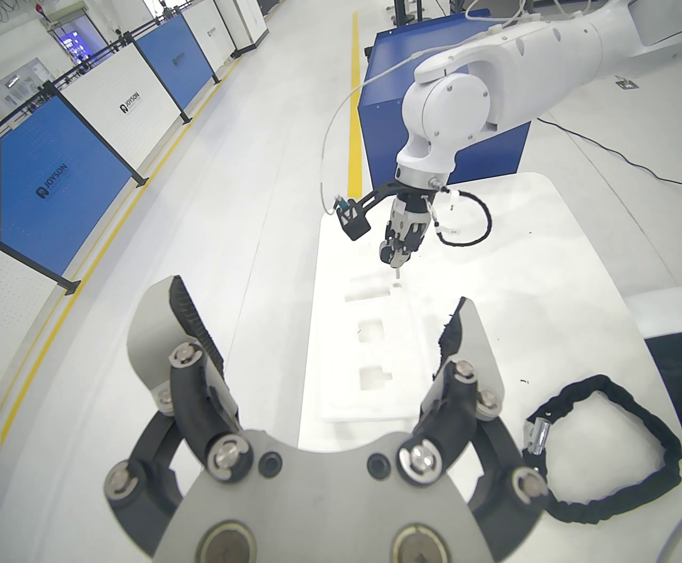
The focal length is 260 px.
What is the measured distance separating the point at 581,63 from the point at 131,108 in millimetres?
4316

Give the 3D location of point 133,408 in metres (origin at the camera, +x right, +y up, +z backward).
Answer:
(-1.053, -0.667, -1.335)

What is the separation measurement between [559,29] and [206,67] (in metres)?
5.647

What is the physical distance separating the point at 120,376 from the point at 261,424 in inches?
41.07

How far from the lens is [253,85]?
364.5 cm

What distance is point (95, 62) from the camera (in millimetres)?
2576

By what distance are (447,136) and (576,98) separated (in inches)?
94.33

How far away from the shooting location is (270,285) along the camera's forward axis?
1503mm

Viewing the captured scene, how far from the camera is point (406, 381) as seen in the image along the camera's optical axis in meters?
0.426

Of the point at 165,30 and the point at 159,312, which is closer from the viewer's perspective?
the point at 159,312

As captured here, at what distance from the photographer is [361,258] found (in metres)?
0.642

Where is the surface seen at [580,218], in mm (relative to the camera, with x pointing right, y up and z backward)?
(1251, 332, -1176)

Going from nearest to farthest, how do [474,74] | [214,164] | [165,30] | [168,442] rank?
1. [168,442]
2. [474,74]
3. [214,164]
4. [165,30]

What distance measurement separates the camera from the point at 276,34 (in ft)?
16.453

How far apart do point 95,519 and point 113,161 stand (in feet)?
11.127

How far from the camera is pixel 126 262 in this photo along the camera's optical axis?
2168mm

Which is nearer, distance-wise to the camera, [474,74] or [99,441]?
[474,74]

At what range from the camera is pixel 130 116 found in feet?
9.744

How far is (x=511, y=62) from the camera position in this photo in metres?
0.250

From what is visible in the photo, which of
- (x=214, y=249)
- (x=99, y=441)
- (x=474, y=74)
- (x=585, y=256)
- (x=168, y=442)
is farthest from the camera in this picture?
(x=214, y=249)

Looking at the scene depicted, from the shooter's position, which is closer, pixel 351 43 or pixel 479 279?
pixel 479 279

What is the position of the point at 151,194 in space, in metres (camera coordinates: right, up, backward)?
(-1.933, 1.004, -2.737)

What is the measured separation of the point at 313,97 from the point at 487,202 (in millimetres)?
2904
